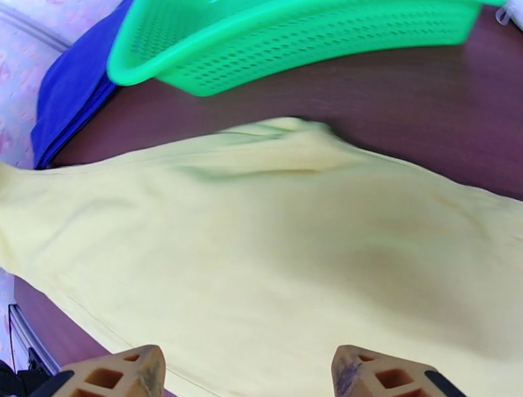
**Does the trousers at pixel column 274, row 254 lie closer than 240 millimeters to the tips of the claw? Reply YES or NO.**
YES

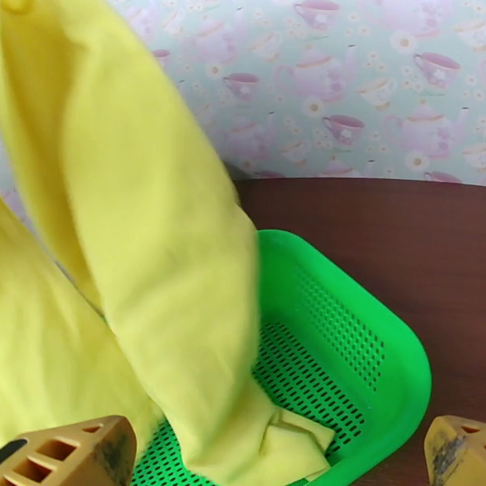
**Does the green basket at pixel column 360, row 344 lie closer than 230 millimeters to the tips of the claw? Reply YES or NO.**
YES

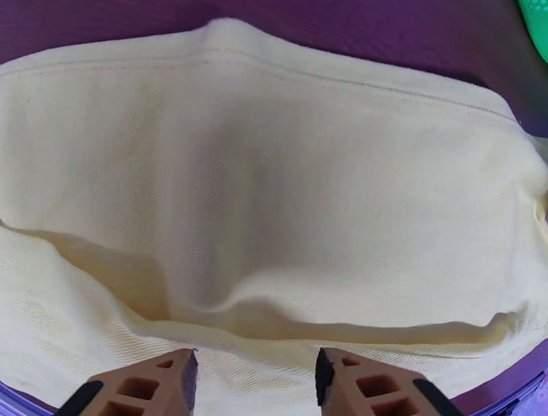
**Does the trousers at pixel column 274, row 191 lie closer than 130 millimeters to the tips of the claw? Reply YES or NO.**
YES

